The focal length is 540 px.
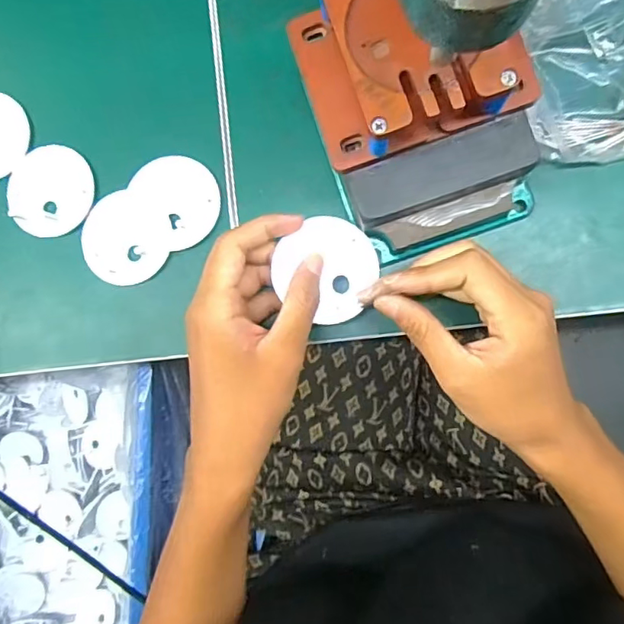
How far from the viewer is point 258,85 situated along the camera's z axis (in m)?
0.357

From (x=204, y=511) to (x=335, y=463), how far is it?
0.181 metres

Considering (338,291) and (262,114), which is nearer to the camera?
(338,291)

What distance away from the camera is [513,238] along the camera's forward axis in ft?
1.110

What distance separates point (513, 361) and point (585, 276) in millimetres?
102

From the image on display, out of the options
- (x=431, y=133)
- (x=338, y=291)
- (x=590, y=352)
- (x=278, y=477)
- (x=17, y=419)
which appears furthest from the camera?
(x=590, y=352)

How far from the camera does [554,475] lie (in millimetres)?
306

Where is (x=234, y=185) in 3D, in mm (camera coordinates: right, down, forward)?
(-52, -85, 357)

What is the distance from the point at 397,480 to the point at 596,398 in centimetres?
72.1

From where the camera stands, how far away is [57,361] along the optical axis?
380mm

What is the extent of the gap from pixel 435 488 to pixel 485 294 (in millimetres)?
231

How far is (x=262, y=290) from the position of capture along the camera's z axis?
0.336 m

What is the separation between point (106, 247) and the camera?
35.9 centimetres

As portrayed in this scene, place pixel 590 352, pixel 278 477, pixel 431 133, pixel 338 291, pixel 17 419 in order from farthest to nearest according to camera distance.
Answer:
pixel 590 352 > pixel 17 419 > pixel 278 477 > pixel 338 291 > pixel 431 133

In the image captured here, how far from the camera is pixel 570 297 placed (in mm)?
336

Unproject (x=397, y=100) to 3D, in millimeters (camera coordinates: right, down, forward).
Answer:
(39, -97, 242)

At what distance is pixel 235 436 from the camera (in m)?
0.293

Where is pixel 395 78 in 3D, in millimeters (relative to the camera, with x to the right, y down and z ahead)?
(38, -107, 243)

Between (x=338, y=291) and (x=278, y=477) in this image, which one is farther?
(x=278, y=477)

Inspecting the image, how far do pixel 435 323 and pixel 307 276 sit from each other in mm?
76

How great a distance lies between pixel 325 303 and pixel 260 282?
0.044 m

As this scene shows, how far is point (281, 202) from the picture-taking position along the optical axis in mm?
361
